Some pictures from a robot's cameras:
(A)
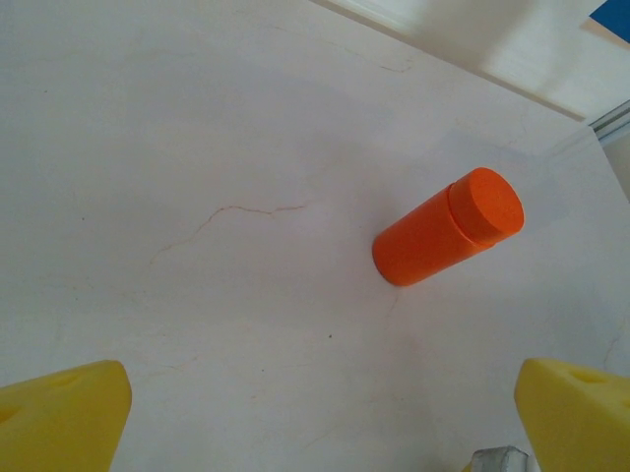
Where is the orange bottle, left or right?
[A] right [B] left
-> A
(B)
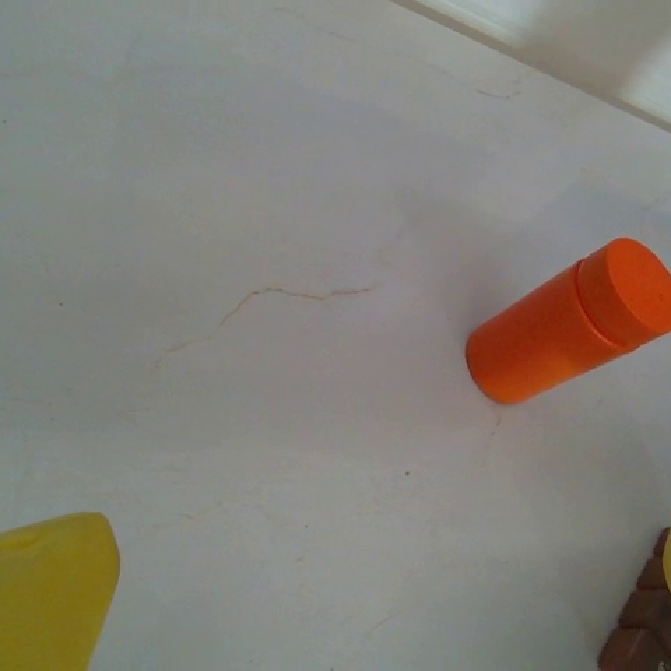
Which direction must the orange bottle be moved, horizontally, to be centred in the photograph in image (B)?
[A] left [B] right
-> A
